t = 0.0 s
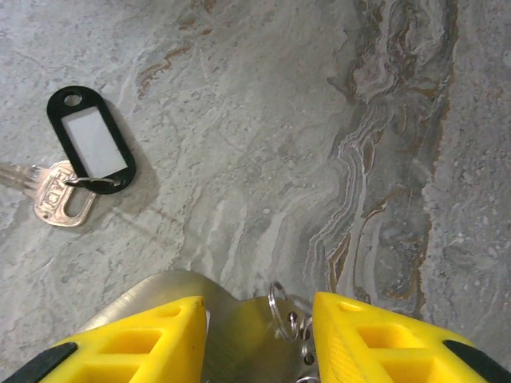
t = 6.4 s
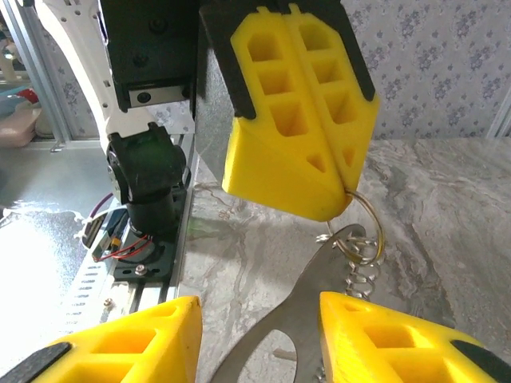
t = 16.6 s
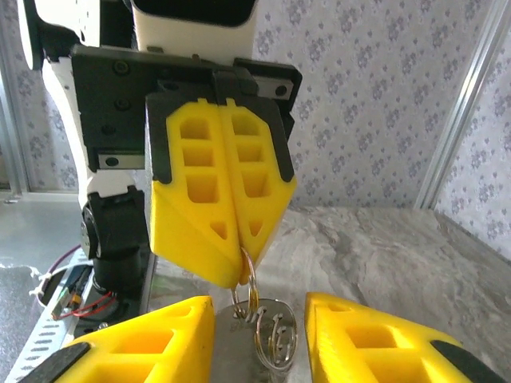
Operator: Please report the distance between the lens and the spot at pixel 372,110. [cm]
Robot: 75.8 centimetres.
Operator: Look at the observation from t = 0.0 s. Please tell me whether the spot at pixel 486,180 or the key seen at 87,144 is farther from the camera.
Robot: The spot at pixel 486,180.
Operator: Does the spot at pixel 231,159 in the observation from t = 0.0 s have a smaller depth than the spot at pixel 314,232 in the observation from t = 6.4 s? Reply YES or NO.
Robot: YES.
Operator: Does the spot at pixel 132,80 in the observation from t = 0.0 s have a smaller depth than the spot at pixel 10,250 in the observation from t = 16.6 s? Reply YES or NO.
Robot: YES.
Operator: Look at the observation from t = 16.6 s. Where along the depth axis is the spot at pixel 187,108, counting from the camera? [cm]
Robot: 11.3 centimetres.
